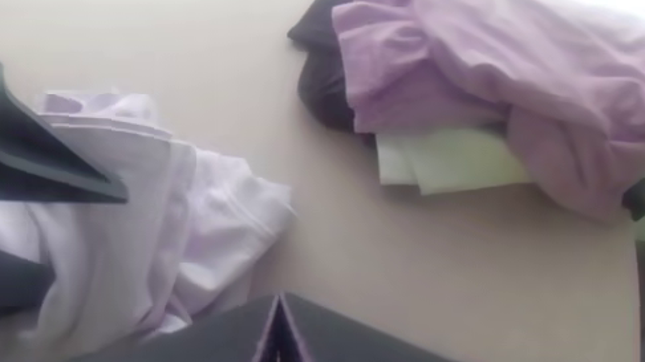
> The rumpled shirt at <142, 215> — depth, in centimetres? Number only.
21.9
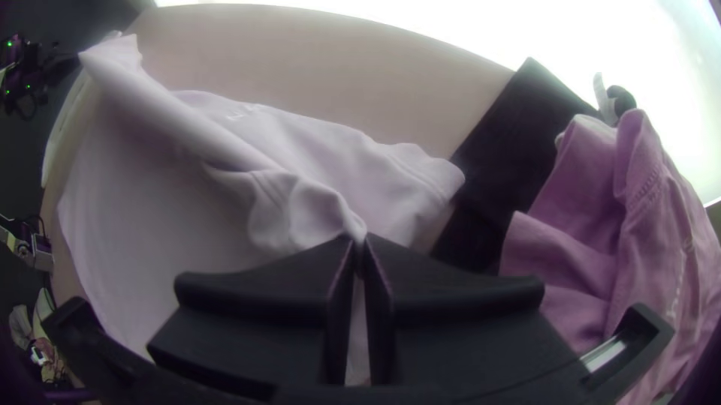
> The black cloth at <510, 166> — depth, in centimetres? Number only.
16.2
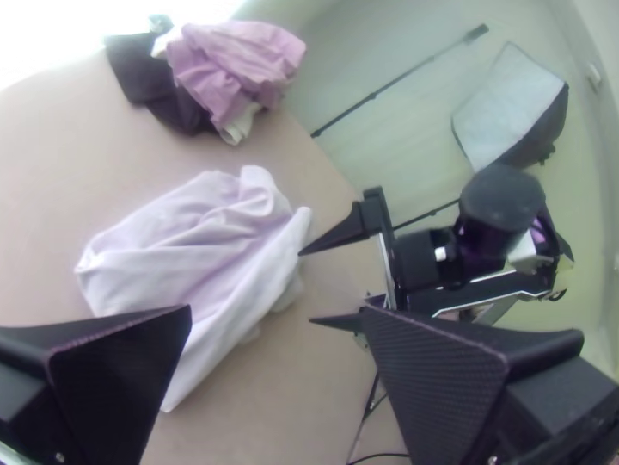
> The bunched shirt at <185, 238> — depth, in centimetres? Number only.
28.0
